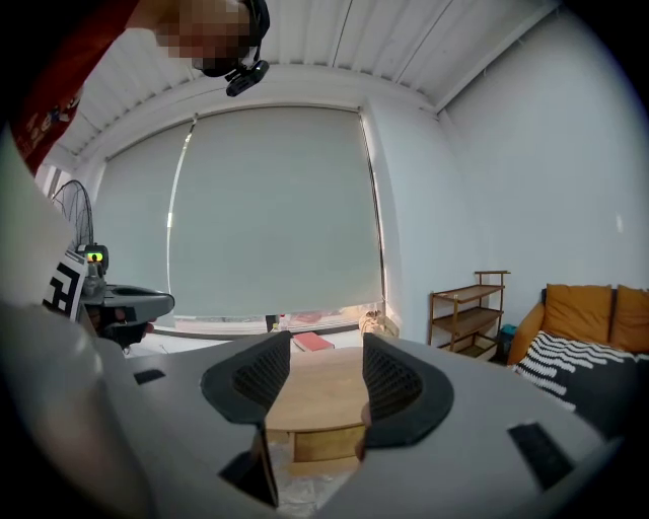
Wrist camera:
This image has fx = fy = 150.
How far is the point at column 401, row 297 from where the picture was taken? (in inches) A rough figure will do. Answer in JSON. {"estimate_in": 40}
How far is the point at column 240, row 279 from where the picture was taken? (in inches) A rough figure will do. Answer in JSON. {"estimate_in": 39}
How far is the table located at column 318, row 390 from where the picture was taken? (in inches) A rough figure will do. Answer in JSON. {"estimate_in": 20}
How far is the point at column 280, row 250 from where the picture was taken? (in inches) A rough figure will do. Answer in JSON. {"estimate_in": 42}
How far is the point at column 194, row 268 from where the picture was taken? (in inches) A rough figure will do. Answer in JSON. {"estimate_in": 37}
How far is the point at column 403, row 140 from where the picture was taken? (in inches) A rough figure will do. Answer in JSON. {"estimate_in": 43}
